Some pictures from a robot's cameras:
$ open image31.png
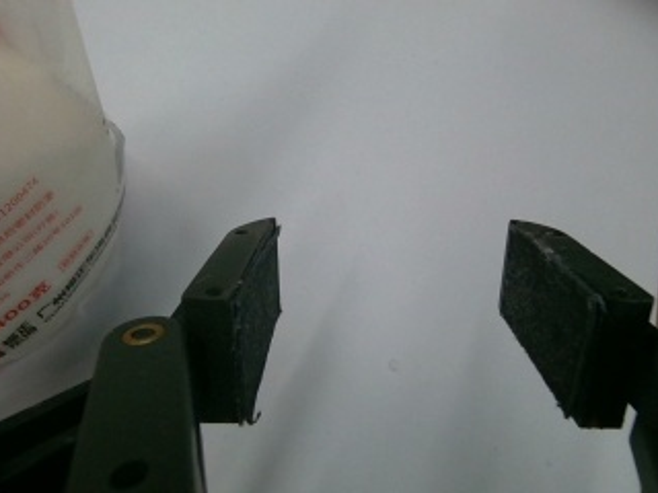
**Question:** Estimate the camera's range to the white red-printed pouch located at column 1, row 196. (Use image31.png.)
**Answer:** Approximately 9.6 cm.

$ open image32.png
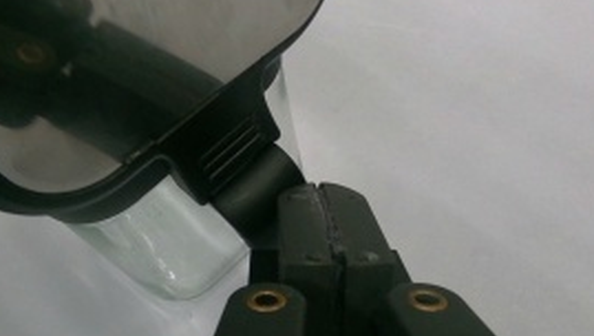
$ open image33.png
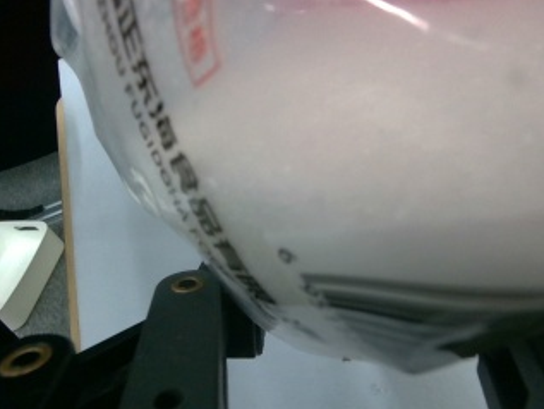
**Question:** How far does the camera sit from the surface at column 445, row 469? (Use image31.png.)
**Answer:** About 15.0 cm from the camera.

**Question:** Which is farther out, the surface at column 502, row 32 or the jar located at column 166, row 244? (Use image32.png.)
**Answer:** It would be the surface at column 502, row 32.

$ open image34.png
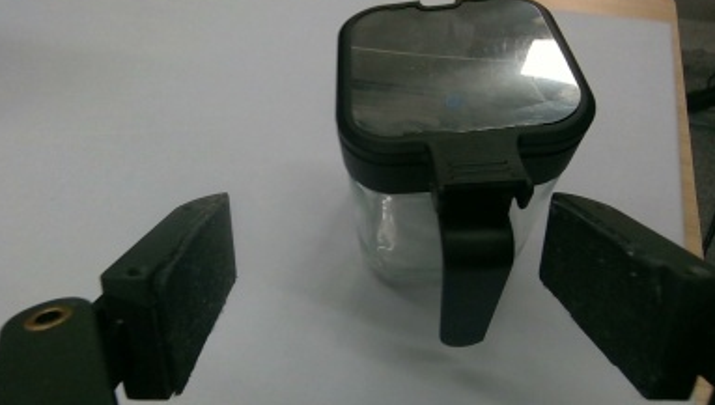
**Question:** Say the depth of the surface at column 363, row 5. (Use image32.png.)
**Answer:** Approximately 22.3 cm.

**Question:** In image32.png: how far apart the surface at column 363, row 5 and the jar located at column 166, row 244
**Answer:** Looks like 13.7 cm.

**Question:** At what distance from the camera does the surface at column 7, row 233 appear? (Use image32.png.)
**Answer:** I'd say 18.7 cm.

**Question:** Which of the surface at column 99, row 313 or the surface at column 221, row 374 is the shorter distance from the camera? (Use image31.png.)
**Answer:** The surface at column 221, row 374.

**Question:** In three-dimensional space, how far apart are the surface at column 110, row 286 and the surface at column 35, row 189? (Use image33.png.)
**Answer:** It comes to 123.6 cm.

